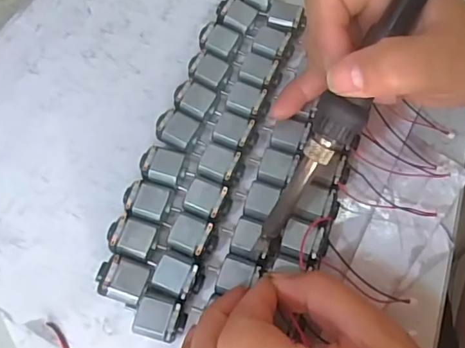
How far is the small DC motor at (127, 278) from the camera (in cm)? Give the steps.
Edges: (99, 272), (144, 289)
True size ≈ 2.4 cm
Apparent size = √((144 − 99)² + (289 − 272)²) = 48 px
Focal length ≈ 510 px
Distance from the camera = focal length × true size / apparent size = 510 × 2.4 / 48 = 25.5 cm
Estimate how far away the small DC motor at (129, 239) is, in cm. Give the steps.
Edges: (108, 231), (155, 246)
True size ≈ 2.5 cm
Apparent size = √((155 − 108)² + (246 − 231)²) = 49 px
Distance from the camera = focal length × true size / apparent size = 510 × 2.5 / 49 = 26.0 cm
